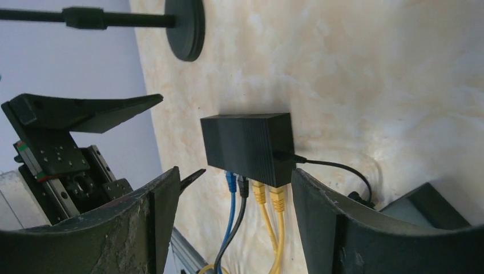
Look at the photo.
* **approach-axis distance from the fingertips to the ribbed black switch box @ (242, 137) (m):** 0.085
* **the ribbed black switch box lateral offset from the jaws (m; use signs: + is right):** +0.005
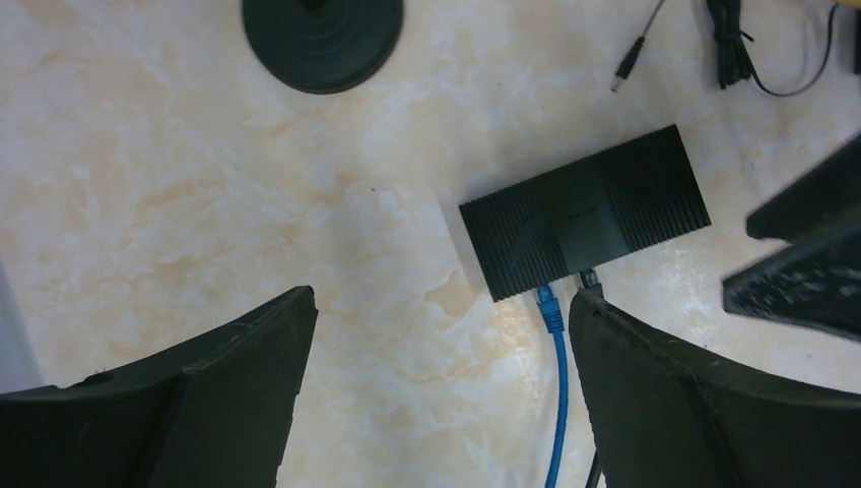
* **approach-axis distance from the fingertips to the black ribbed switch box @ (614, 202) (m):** 0.108
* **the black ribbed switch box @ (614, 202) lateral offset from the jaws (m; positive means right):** +0.107
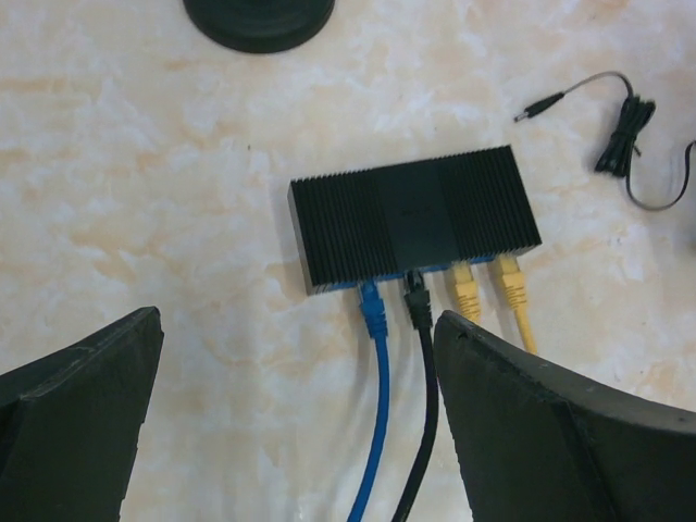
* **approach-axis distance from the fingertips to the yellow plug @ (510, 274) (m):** 0.092
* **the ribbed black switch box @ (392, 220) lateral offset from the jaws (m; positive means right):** +0.057
